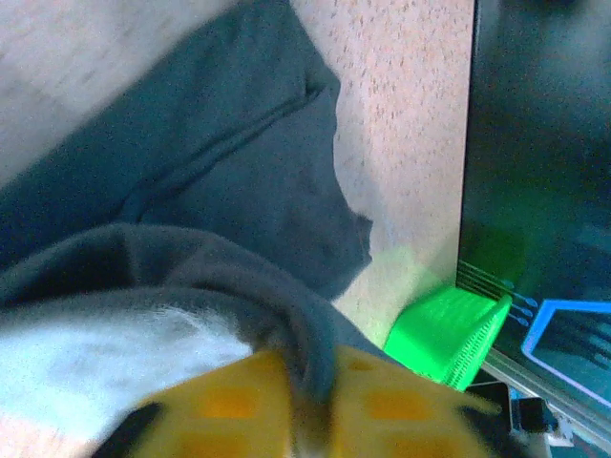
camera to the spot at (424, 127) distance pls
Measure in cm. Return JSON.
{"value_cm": 35.0}
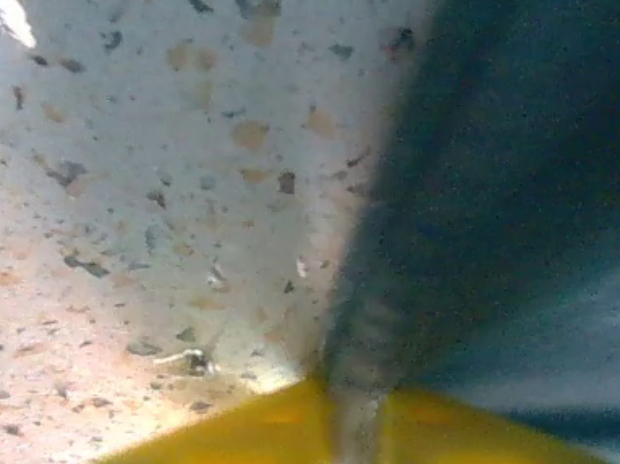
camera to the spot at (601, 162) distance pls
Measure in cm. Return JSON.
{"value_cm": 6.6}
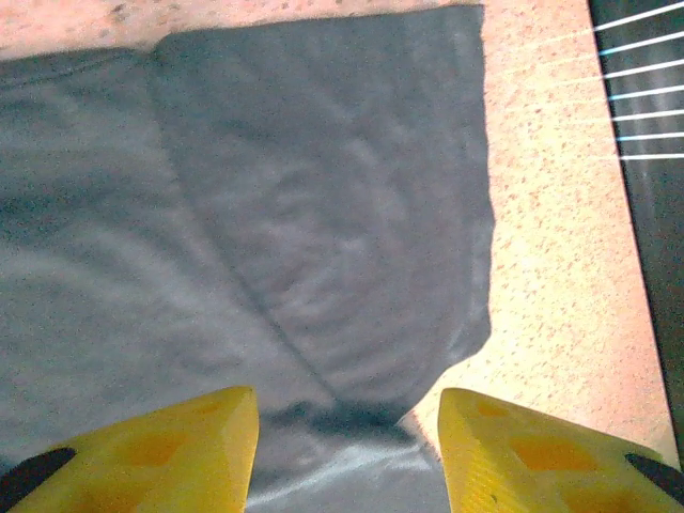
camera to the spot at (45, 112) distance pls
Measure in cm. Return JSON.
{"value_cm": 14.2}
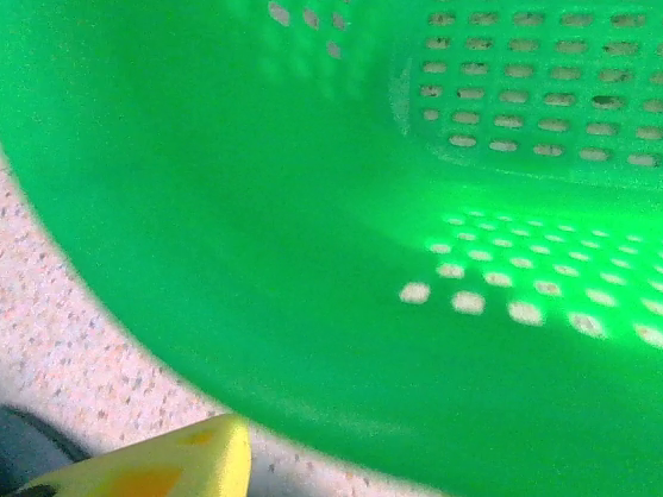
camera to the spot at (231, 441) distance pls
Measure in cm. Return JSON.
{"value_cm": 7.9}
